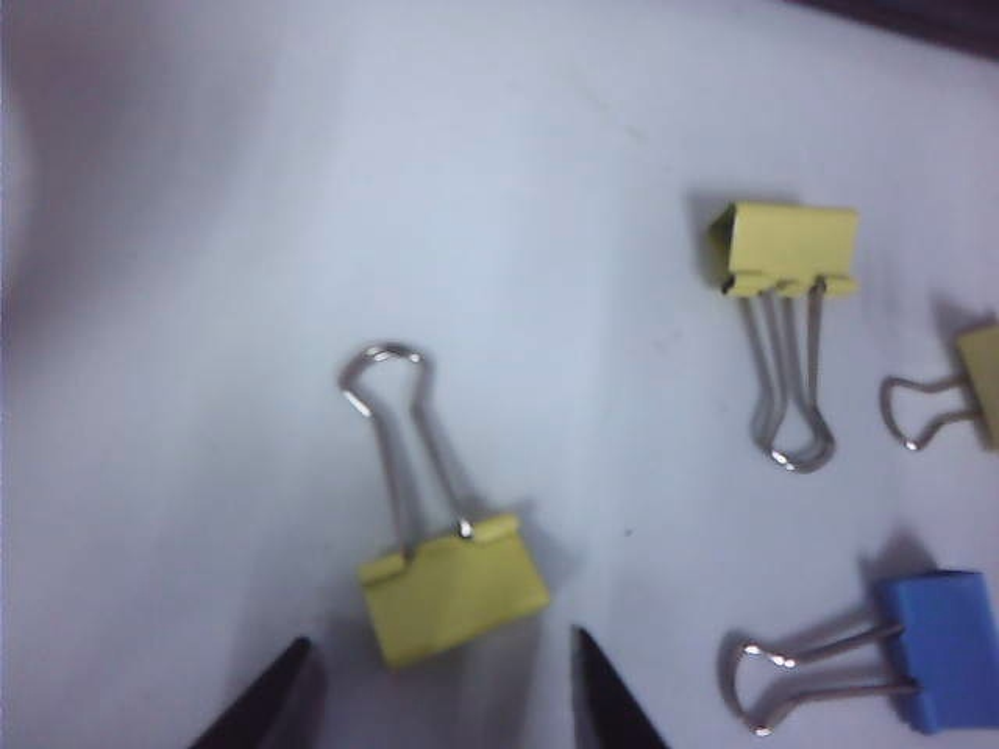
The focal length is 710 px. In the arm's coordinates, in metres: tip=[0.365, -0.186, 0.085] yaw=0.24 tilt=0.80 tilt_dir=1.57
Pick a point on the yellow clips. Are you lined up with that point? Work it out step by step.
Yellow clips: at (455, 585)
Going straight down, the gripper lands at: (439, 656)
Gap right in the picture ~ 0.002 m
Gap up in the picture ~ 0.009 m
Picture right, in the arm's axes = (cos(yaw), sin(yaw)) = (cos(0.24), sin(0.24)) = (0.971, 0.238)
Picture up, in the arm's axes = (-sin(yaw), cos(yaw)) = (-0.238, 0.971)
Move = gap right * picture right + gap up * picture up = 0.002 * (0.971, 0.238) + 0.009 * (-0.238, 0.971) = (0.000, 0.009) m
Target = tip + move = (0.365, -0.186) + (0.000, 0.009) = (0.365, -0.177) m
Length of the move = sqrt(0.000**2 + 0.009**2) = 0.009 m
Lined up (within 0.02 m)? 0.009 < 0.02, so yes
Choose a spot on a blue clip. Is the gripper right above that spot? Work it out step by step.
Blue clip: at (937, 646)
Going straight down, the gripper lands at: (439, 656)
Gap right in the picture ~ 0.081 m
Gap up in the picture ~ 0.001 m
Picture right, in the arm's axes = (cos(yaw), sin(yaw)) = (cos(0.24), sin(0.24)) = (0.971, 0.238)
Picture up, in the arm's axes = (-sin(yaw), cos(yaw)) = (-0.238, 0.971)
Move = gap right * picture right + gap up * picture up = 0.081 * (0.971, 0.238) + 0.001 * (-0.238, 0.971) = (0.078, 0.020) m
Target = tip + move = (0.365, -0.186) + (0.078, 0.020) = (0.443, -0.166) m
Length of the move = sqrt(0.078**2 + 0.020**2) = 0.081 m
Lined up (within 0.02 m)? 0.081 >= 0.02, so no
